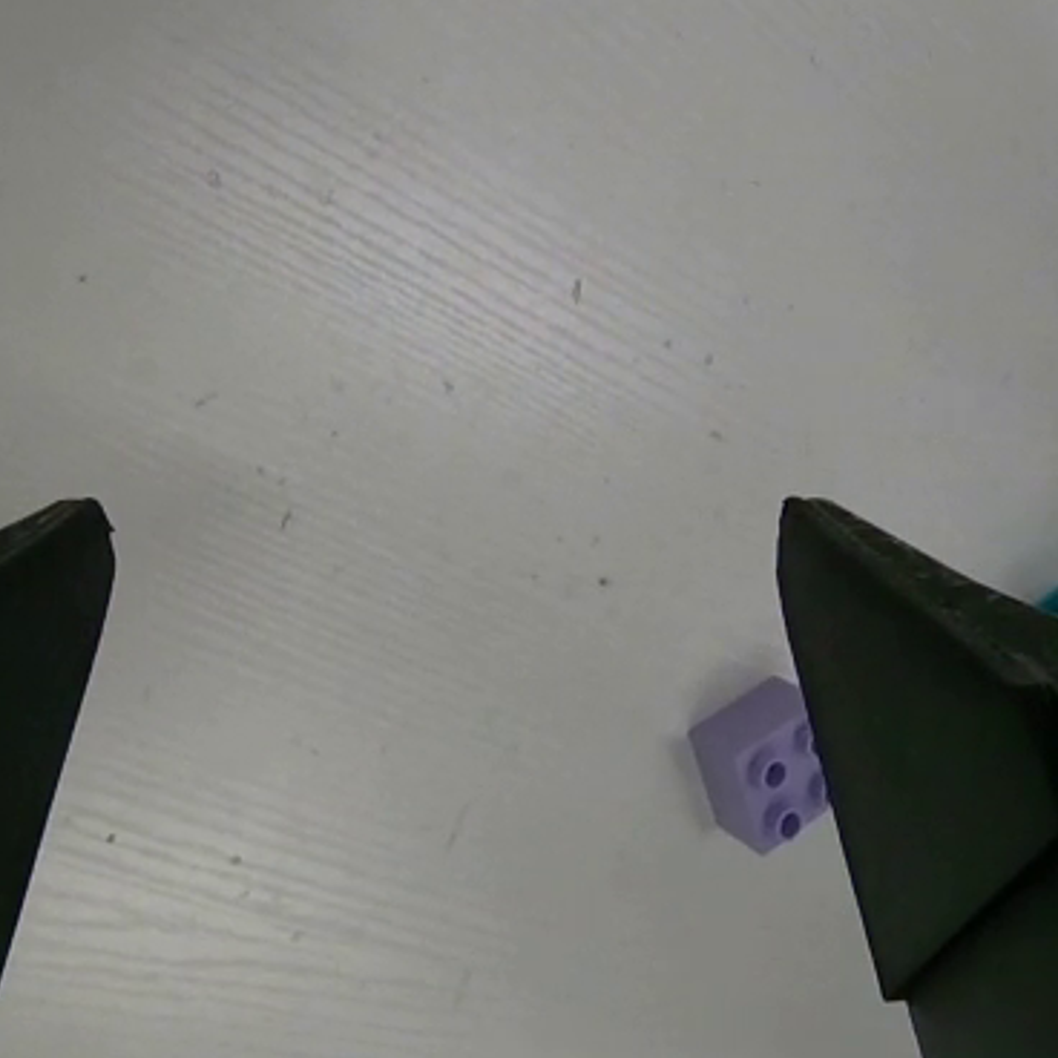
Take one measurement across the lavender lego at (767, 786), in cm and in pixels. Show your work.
Actual size ≈ 3.6 cm
Edge pixels: (740, 700), (784, 839)
Size in the image = √((784 − 740)² + (839 − 700)²) = 146 px
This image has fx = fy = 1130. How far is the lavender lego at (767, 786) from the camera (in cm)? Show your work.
Depth = focal length × actual size ÷ size in the image = 1130 × 3.6 ÷ 146 = 27.9 cm
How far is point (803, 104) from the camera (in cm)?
29.4
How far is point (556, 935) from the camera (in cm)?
28.6
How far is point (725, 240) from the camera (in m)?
0.29
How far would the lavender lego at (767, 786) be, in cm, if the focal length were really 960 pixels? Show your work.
Depth = focal length × actual size ÷ size in the image = 960 × 3.6 ÷ 146 = 23.7 cm
